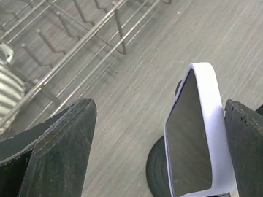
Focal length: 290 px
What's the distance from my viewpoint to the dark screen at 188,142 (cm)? 19.2 cm
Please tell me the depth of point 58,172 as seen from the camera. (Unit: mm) 101 mm
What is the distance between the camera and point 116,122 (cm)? 42.0 cm
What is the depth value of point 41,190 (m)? 0.088 m
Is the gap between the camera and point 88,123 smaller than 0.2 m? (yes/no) yes
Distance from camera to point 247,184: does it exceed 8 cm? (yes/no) yes
